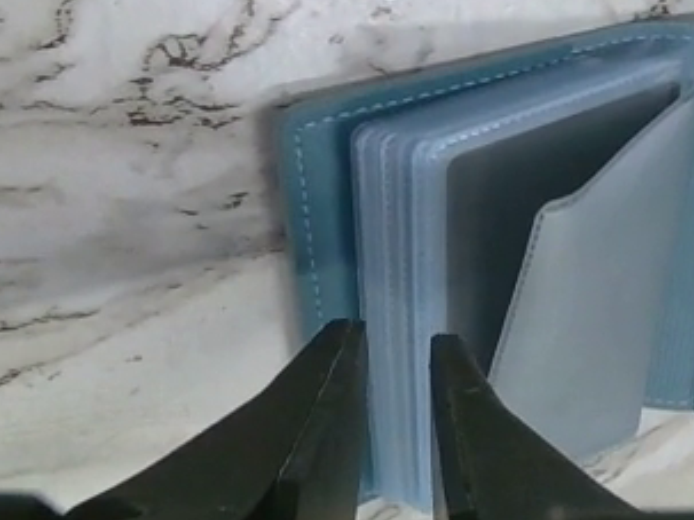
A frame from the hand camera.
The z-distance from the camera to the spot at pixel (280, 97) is 15.1 centimetres.
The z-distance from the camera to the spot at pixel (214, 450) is 9.5 centimetres.
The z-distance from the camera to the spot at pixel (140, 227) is 15.6 centimetres.
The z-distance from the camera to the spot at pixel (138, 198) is 15.3 centimetres.
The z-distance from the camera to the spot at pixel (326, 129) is 15.2 centimetres.
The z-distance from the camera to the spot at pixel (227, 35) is 14.2 centimetres.
